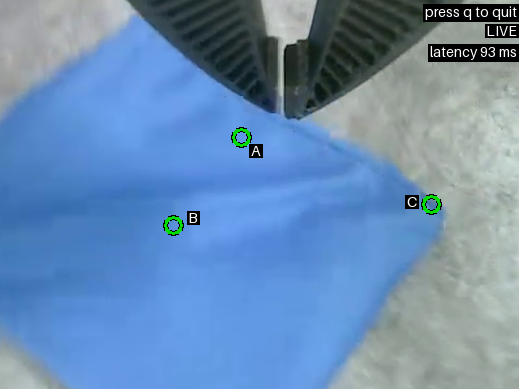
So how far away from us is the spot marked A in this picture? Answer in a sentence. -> In camera coordinates, the spot marked A has a depth of 22.6 centimeters.
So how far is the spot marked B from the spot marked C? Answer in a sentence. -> The real-world distance between the spot marked B and the spot marked C is approximately 11.6 centimeters.
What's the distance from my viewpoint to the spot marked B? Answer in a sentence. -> From where the picture was taken, the spot marked B is about 21.5 centimeters away.
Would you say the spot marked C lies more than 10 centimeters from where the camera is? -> yes
